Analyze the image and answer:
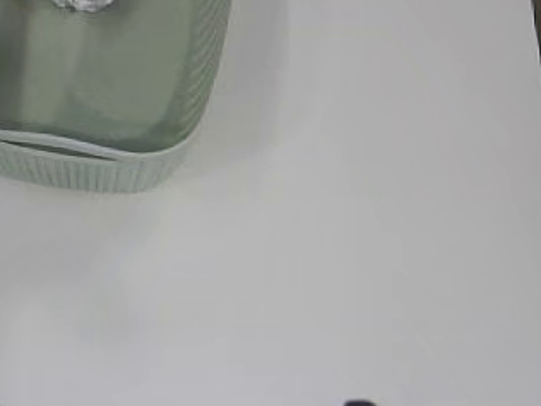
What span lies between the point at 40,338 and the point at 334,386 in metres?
0.17

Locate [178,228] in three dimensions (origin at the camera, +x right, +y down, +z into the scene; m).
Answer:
(-0.055, 0.015, 0.500)

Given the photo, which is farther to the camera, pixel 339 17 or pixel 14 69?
pixel 339 17

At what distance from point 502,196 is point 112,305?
0.25 metres

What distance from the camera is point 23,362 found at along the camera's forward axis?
45.4cm

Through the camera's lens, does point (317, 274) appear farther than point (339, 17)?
No

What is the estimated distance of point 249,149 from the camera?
1.729ft

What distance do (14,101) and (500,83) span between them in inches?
12.36

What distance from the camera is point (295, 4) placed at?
0.57 m

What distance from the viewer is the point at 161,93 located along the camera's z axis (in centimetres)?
52.9

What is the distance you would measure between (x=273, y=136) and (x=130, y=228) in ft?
0.36

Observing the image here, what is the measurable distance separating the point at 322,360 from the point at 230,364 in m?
0.05

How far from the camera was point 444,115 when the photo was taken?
0.56 m

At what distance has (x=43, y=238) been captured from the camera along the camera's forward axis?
0.48m

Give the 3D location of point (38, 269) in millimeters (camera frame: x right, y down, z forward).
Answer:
(-134, 38, 474)

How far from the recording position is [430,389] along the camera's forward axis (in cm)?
49.5

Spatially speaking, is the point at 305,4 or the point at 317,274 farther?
the point at 305,4

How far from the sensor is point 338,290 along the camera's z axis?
19.89 inches

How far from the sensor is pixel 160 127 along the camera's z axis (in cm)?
51.9

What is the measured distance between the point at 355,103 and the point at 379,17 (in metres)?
0.07

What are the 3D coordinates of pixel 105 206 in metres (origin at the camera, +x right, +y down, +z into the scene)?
(-0.099, 0.002, 0.496)
